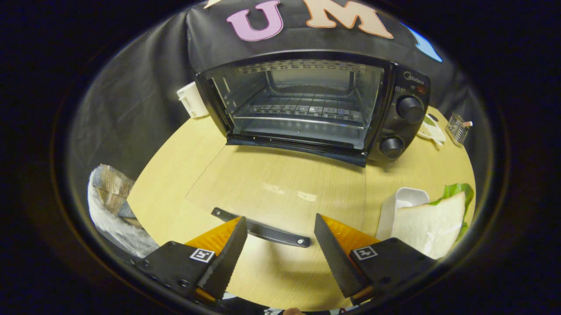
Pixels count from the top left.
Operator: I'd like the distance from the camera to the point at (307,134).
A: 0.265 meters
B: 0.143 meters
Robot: A
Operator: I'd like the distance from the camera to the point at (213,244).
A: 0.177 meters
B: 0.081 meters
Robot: B
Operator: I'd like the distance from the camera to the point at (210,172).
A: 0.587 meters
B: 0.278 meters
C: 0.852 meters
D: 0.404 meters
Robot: B
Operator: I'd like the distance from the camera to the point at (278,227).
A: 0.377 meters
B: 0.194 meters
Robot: B
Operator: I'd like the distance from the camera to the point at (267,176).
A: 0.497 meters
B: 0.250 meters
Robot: B
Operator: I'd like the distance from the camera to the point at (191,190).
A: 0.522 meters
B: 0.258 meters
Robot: B
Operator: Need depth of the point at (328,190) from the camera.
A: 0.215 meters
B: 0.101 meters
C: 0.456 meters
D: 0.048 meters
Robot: A
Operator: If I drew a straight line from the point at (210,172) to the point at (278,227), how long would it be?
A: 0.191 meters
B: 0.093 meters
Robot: A
